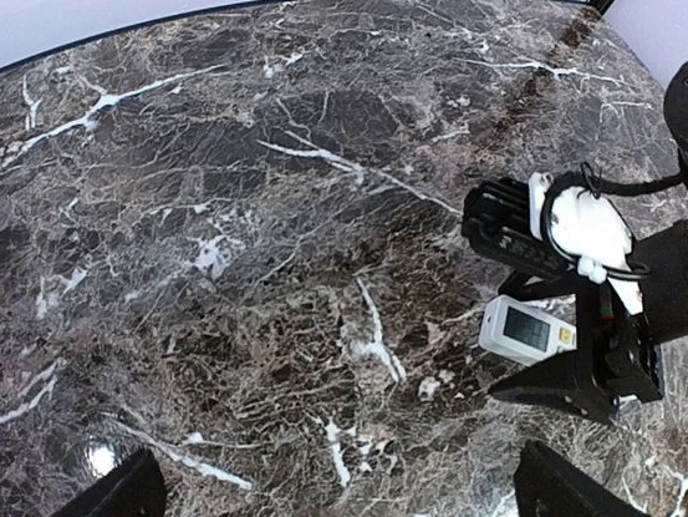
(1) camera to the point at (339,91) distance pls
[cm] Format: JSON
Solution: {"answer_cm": 33.6}
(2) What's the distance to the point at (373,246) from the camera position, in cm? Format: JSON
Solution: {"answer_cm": 28.8}
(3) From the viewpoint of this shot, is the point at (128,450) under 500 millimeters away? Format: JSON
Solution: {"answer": true}
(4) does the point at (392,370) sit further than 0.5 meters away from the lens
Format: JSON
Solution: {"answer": false}
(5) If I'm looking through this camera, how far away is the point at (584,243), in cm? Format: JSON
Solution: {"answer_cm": 16.2}
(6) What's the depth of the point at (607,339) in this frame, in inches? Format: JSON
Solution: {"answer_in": 6.8}
